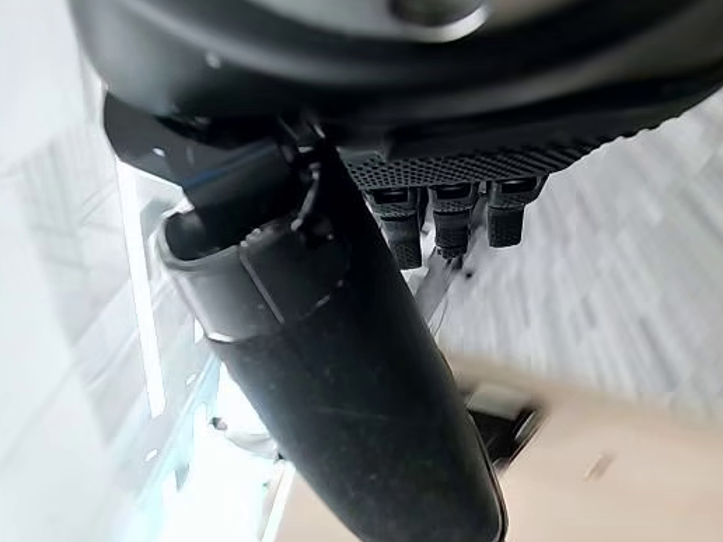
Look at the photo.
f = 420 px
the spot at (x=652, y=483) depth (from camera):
10.7 cm
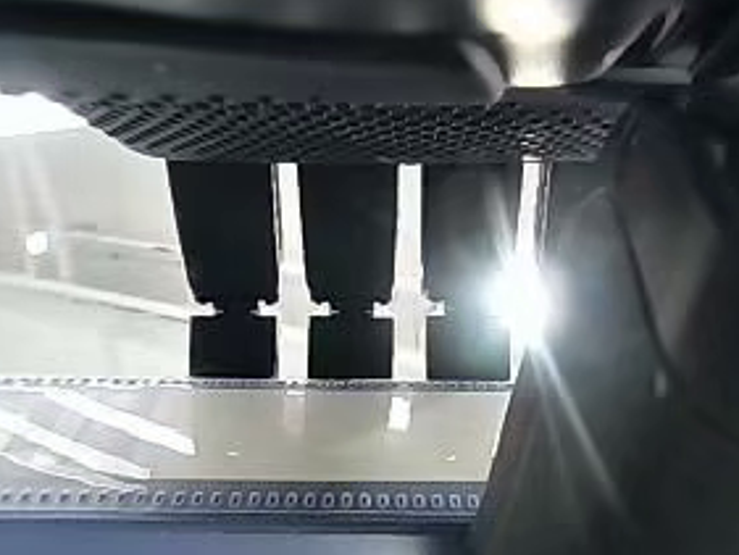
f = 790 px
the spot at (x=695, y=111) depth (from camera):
6.1 cm
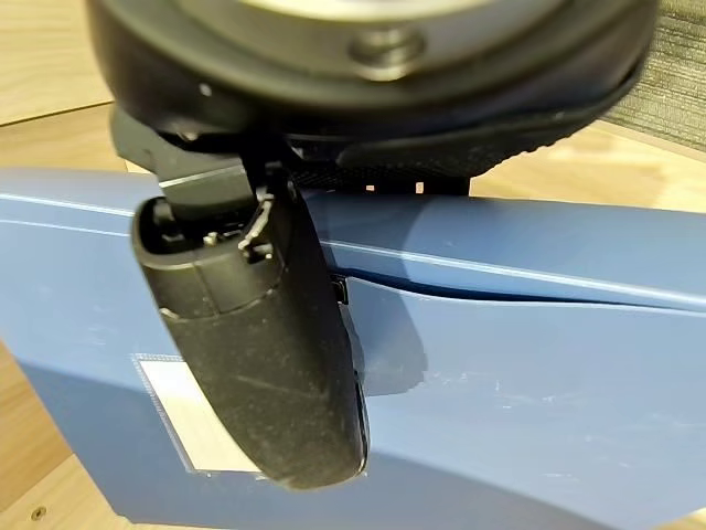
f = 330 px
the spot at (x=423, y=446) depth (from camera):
12.0 cm
